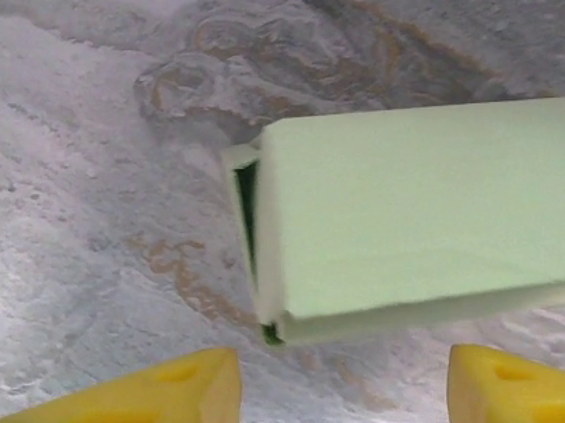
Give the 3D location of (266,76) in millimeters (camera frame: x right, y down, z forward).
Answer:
(-6, -52, 208)

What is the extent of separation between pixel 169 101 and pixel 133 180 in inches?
1.27

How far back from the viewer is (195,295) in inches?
8.46

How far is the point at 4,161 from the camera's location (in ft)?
0.67

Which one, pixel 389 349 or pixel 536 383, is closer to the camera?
pixel 536 383

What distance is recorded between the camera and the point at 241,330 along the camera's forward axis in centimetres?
21.8

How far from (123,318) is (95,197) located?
0.152 ft

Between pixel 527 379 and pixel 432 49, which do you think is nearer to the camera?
pixel 527 379

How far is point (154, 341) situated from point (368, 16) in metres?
0.15

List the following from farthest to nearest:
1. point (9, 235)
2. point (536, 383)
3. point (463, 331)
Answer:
1. point (463, 331)
2. point (9, 235)
3. point (536, 383)

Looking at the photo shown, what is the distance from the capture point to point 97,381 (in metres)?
0.21

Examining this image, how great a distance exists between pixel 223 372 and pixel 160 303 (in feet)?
0.44

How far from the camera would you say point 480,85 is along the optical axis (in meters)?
0.22

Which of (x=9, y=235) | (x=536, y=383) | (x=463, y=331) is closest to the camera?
(x=536, y=383)

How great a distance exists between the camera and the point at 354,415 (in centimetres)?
22.7

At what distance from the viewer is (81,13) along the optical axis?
200 millimetres

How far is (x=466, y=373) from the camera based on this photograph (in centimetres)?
8.0

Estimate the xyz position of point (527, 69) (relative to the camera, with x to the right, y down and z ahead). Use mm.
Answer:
(103, -60, 218)

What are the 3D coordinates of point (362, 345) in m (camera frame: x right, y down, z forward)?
(0.033, 0.054, 0.224)

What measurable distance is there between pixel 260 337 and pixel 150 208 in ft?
0.21

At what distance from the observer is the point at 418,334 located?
226 millimetres

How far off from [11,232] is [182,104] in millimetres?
76

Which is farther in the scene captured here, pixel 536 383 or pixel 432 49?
pixel 432 49
